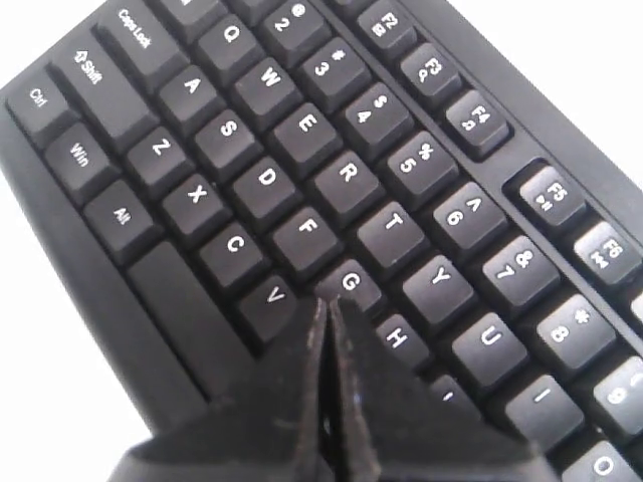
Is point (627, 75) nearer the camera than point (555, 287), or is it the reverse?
point (555, 287)
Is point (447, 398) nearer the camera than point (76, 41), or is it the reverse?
point (447, 398)
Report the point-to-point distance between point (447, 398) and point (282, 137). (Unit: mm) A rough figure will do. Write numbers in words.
eighty-two millimetres
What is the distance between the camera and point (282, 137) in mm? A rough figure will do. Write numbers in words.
one hundred forty-two millimetres
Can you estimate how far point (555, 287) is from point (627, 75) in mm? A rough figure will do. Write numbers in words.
seventy-seven millimetres
